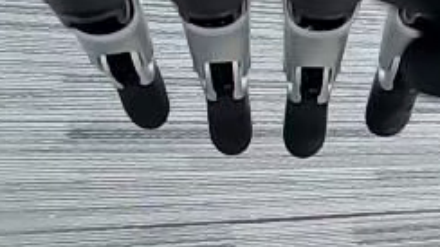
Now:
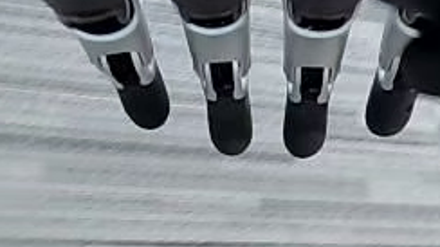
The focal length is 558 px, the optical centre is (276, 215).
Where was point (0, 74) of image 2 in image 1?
hidden
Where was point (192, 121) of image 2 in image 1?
hidden
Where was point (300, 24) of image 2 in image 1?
on the gripper
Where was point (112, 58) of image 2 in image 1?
on the gripper
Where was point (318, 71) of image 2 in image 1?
on the gripper
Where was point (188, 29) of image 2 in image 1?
on the gripper
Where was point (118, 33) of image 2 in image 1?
on the gripper
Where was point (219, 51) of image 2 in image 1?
on the gripper
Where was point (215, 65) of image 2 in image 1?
on the gripper
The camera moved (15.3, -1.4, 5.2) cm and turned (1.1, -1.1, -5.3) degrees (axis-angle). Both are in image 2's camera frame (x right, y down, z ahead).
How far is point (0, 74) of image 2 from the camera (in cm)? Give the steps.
Same point in image 1: hidden, so can't triangulate
Depth by eye ≈ 56.3 cm
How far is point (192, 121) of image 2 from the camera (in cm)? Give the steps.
Same point in image 1: hidden, so can't triangulate
Depth by eye ≈ 62.0 cm
